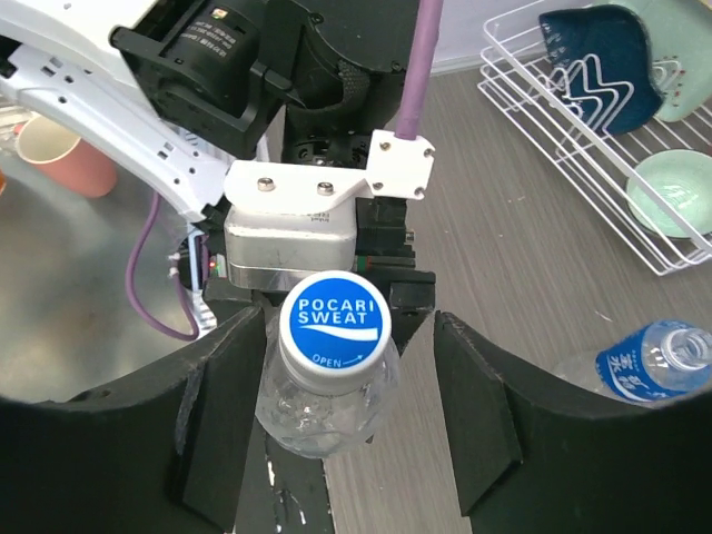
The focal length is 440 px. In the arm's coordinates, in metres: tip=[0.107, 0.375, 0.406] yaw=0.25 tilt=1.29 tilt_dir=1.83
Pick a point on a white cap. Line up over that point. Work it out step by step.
White cap: pixel (335, 317)
Spot straight below the gripper: (349, 319)
Offset right in the picture ≈ -0.001 m
Offset up in the picture ≈ -0.012 m
Picture right, in the arm's axes = (cos(yaw), sin(yaw)) = (cos(0.25), sin(0.25)) = (0.969, 0.247)
Picture up, in the arm's axes = (-sin(yaw), cos(yaw)) = (-0.247, 0.969)
Move = offset right × picture right + offset up × picture up = -0.001 × (0.969, 0.247) + (-0.012) × (-0.247, 0.969) = (0.002, -0.012) m
Goal = tip + move = (0.107, 0.375) + (0.002, -0.012) = (0.109, 0.363) m
Distance to move = √(0.002² + (-0.012)²) = 0.012 m
Already lined up (within 0.02 m)? 0.012 < 0.02, so yes
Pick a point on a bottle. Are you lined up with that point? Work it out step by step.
Bottle: pixel (332, 362)
Spot straight below the gripper: (349, 319)
Offset right in the picture ≈ -0.002 m
Offset up in the picture ≈ -0.023 m
Picture right, in the arm's axes = (cos(yaw), sin(yaw)) = (cos(0.25), sin(0.25)) = (0.969, 0.247)
Picture up, in the arm's axes = (-sin(yaw), cos(yaw)) = (-0.247, 0.969)
Move = offset right × picture right + offset up × picture up = -0.002 × (0.969, 0.247) + (-0.023) × (-0.247, 0.969) = (0.004, -0.023) m
Goal = tip + move = (0.107, 0.375) + (0.004, -0.023) = (0.111, 0.352) m
Distance to move = √(0.004² + (-0.023)²) = 0.023 m
Lined up (within 0.02 m)? 0.023 ≥ 0.02, so no
